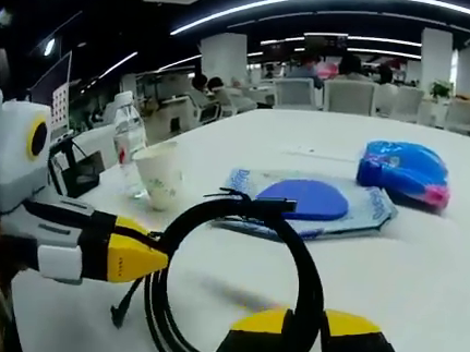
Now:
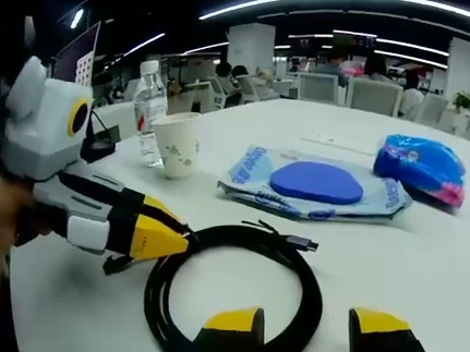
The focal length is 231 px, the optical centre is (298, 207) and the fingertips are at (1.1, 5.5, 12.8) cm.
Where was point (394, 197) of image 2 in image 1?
[379, 208]
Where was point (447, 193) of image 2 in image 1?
[432, 195]
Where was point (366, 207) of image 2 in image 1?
[354, 221]
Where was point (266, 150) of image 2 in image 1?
[249, 172]
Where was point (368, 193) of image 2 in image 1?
[353, 206]
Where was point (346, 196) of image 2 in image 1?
[332, 212]
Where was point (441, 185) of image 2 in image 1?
[425, 188]
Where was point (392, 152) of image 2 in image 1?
[373, 160]
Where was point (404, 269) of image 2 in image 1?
[395, 280]
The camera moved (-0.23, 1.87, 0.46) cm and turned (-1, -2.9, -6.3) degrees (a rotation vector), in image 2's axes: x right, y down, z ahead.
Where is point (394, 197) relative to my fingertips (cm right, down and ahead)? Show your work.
Match in image 1: (379, 208)
Lens distortion: small
With the camera's turn undone = (379, 208) rotated by (1, 2.9, 6.3) degrees = (392, 214)
Parallax in y = 214 − 197 = 17 px
Pixels from centre = 214 − 207 = 7 px
Depth = (focal length × move down − pixels from centre × move ahead) ÷ parallax = (231 × 1.87 − 7 × 0.46) ÷ 17 = (431.97 − 3.22) ÷ 17 = 428.75 ÷ 17 = 25.2 cm
Right of the camera ≈ 11.0 cm
Down from the camera ≈ -1.2 cm
From the fingertips = (right, down, depth) − fingertips = (11.0, -1.2, 25.2) − (1.1, 5.5, 12.8) = (9.9, -6.7, 12.4) cm
If I closed now, would that point be between the fingertips? no
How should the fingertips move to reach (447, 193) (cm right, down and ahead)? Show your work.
Match in image 1: (432, 195)
Lens distortion: too large to triangulate
Estimated depth ≈ 25.7 cm
Right of the camera ≈ 19.4 cm
Down from the camera ≈ -1.9 cm
From the fingertips = (right, down, depth) − fingertips = (19.4, -1.9, 25.7) − (1.1, 5.5, 12.8) = (18.3, -7.4, 12.9) cm
If I closed now, would that point be between the fingertips? no
